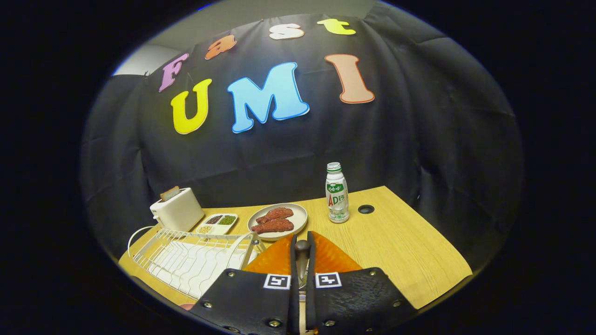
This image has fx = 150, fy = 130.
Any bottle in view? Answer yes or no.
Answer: yes
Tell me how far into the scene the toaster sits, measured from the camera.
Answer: ~414 mm
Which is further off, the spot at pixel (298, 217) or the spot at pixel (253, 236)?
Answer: the spot at pixel (298, 217)
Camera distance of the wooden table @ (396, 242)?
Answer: ~276 mm
